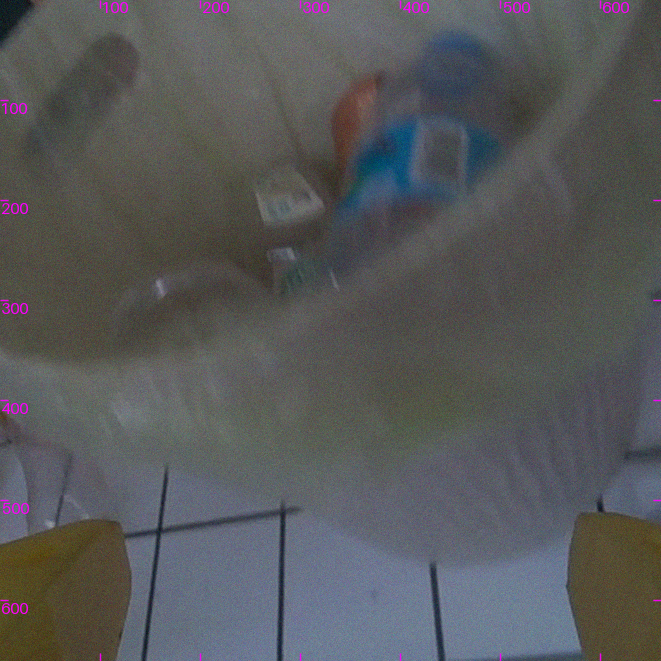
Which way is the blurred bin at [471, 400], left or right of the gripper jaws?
right
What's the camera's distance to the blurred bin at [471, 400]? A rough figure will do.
roughly 7 inches
